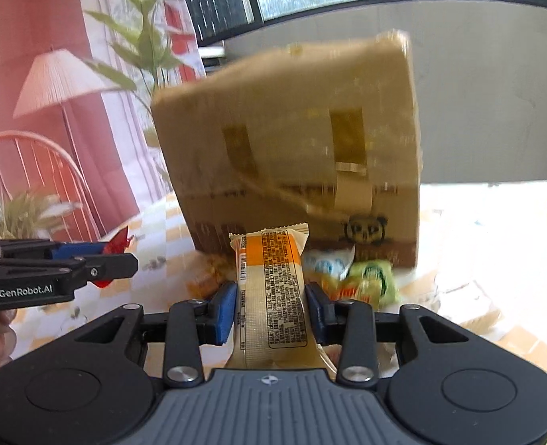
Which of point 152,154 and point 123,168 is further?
point 152,154

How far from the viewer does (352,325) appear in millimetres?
80

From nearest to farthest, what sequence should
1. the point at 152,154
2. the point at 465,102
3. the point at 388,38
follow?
the point at 388,38 → the point at 152,154 → the point at 465,102

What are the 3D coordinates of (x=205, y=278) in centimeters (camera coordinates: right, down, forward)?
(-8.3, 6.9, 35.5)

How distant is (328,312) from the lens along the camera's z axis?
0.097 m

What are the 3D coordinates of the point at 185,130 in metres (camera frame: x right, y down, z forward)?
(-0.098, -0.102, 0.310)

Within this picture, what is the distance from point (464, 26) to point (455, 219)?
1.270 metres

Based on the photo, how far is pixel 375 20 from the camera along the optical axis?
110.2 cm

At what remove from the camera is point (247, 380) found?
0.056 meters

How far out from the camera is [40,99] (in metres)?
0.427

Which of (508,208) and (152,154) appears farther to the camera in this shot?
(152,154)

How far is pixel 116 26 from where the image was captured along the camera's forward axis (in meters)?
0.550

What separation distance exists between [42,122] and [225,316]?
61.4 centimetres

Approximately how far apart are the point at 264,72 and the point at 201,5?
1831mm

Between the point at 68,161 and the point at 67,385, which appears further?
the point at 68,161

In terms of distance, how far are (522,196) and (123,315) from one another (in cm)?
50.6

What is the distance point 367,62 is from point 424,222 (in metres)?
0.236

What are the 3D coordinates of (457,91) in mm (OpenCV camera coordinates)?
(885, -619, 1125)

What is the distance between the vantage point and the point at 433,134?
4.194 ft

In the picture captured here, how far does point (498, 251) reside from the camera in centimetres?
26.2

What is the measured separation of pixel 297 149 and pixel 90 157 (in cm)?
52.4

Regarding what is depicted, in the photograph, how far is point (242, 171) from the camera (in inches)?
12.01

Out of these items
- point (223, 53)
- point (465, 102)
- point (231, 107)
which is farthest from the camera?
point (223, 53)
